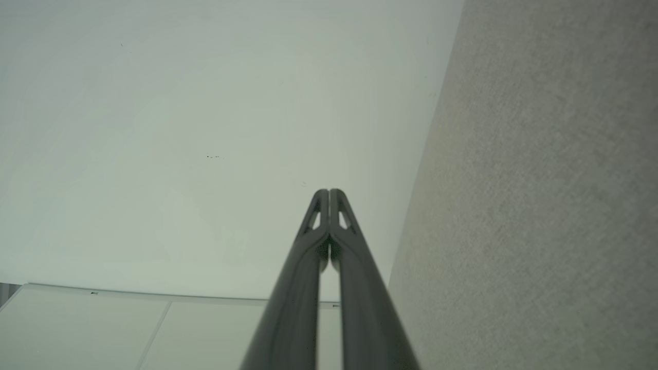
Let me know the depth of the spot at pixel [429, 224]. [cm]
Close to 33.6 centimetres.
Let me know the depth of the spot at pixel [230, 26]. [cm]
Close to 45.0 centimetres.
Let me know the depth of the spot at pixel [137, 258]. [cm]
Close to 72.7 centimetres.
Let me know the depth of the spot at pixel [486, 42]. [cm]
Close to 21.4 centimetres.
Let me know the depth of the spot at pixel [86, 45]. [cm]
Close to 46.3 centimetres.
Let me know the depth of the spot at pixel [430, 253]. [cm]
Close to 33.1 centimetres.
